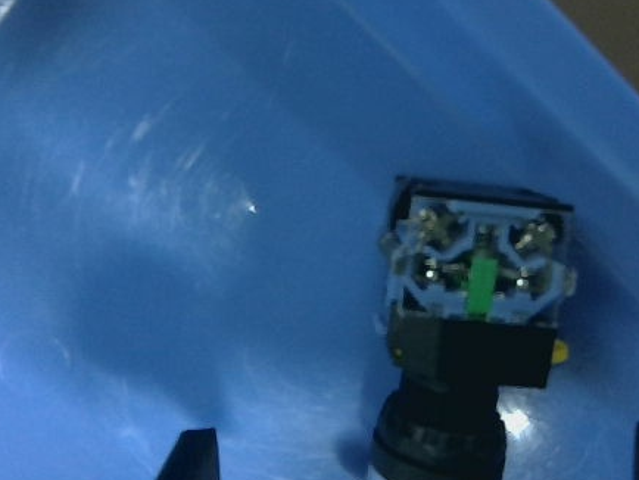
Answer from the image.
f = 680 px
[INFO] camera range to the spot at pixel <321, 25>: 15 cm
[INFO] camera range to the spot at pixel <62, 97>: 15 cm
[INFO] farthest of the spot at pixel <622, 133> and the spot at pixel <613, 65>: the spot at pixel <613, 65>
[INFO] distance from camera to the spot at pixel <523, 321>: 13 cm
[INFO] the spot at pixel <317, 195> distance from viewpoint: 15 cm
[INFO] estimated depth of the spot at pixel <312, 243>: 16 cm
